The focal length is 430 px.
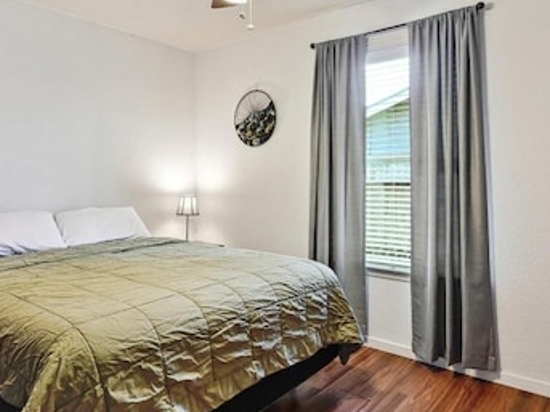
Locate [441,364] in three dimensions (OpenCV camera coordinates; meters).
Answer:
(1.12, 1.06, 2.95)

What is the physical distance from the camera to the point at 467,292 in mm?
2730

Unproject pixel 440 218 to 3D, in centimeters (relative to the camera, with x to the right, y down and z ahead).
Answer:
(109, 8, 285)

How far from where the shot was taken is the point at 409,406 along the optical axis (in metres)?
2.48

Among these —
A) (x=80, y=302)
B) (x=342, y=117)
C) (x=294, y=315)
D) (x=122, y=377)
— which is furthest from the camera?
(x=342, y=117)

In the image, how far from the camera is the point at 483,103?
2.66 metres

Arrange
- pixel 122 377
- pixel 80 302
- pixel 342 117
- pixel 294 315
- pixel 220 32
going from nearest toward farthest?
pixel 122 377, pixel 80 302, pixel 294 315, pixel 342 117, pixel 220 32

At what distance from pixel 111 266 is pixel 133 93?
2109 millimetres

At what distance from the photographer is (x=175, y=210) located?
4374mm

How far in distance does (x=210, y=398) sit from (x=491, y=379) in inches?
76.1

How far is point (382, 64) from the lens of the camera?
318 cm

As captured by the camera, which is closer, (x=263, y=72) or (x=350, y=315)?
(x=350, y=315)

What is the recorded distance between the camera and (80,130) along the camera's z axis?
357 cm

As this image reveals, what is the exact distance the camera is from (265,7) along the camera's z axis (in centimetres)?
328

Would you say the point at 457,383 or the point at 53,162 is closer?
the point at 457,383

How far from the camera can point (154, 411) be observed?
1.53 meters

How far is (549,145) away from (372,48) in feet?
4.54

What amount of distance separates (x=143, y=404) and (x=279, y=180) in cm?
254

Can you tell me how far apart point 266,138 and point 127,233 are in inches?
57.5

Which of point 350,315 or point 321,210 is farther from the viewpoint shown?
point 321,210

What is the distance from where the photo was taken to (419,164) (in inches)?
115

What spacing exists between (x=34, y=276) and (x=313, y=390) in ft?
5.62

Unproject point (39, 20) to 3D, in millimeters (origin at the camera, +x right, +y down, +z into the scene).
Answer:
(-1848, -1461, 3234)
